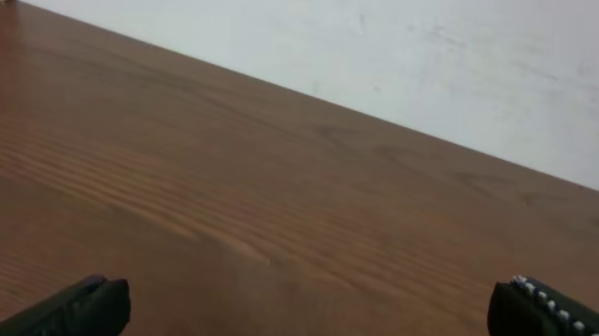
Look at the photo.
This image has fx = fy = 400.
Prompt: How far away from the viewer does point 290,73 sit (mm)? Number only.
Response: 616

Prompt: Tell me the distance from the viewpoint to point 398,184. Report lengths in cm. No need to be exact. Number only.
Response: 48

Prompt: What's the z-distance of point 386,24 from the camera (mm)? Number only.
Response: 552

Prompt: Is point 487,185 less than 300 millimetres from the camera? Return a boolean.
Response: false

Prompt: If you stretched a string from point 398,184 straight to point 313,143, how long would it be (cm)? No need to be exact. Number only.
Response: 12

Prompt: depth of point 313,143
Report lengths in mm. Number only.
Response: 504

